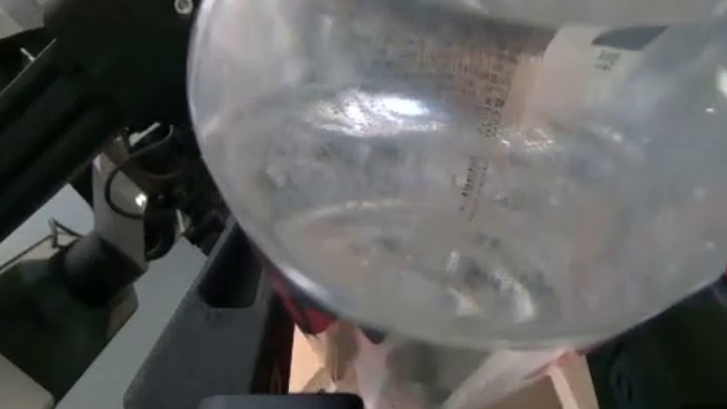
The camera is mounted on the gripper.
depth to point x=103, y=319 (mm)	642
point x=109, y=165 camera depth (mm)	550
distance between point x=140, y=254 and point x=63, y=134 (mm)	390
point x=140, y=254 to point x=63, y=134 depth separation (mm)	360
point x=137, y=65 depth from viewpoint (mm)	221
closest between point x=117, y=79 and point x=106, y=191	point x=117, y=79
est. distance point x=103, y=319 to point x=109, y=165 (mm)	213
